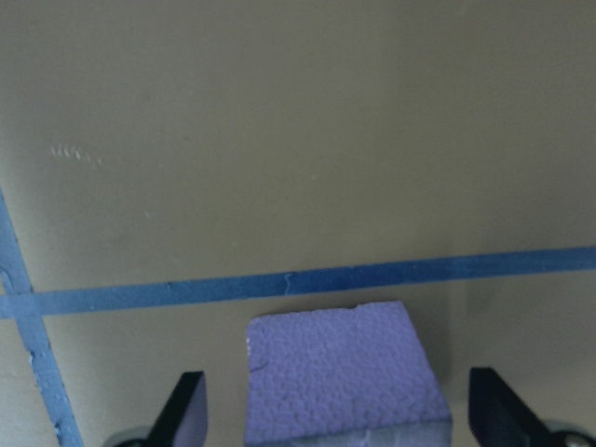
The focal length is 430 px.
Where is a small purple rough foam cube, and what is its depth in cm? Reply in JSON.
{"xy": [342, 377], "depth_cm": 13.1}
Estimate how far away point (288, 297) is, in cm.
16.5
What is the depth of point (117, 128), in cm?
14.0
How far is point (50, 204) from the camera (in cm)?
14.7
